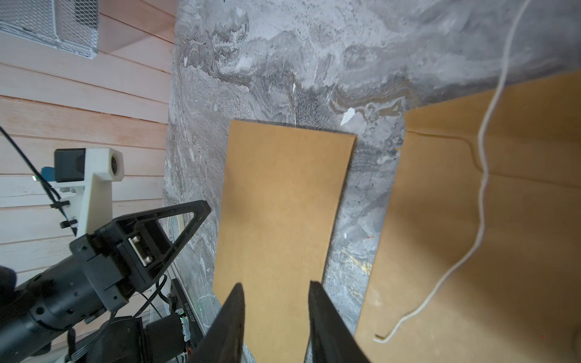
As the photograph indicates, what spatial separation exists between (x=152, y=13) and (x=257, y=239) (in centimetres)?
52.9

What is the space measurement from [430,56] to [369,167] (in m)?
0.06

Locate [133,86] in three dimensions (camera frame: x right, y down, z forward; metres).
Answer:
(-0.332, -0.198, 0.466)

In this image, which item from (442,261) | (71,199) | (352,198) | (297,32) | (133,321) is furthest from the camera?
(133,321)

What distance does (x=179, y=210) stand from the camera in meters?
0.22

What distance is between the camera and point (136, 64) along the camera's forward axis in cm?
45.7

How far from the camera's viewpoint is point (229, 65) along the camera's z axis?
0.28 m

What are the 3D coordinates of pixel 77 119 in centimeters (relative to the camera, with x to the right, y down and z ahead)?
(-42.4, -11.7, 42.7)

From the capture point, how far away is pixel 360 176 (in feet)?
0.46

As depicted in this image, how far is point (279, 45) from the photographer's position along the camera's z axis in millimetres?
200

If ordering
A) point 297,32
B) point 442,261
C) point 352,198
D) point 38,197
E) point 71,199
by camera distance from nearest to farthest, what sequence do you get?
1. point 442,261
2. point 352,198
3. point 297,32
4. point 71,199
5. point 38,197

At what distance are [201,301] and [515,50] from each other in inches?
16.67

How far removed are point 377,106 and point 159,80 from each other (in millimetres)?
533

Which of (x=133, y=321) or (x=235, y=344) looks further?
(x=133, y=321)

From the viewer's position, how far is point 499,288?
0.09 meters

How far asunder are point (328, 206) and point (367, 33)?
0.11m

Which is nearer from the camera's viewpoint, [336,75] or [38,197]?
[336,75]

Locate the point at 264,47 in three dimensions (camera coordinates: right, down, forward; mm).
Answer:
(-15, -131, 217)

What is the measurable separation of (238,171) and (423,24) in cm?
20.3

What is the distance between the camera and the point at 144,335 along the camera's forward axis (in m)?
0.31

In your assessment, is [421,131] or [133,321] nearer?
[421,131]

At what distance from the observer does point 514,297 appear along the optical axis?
86 mm

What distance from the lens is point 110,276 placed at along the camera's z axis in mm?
162
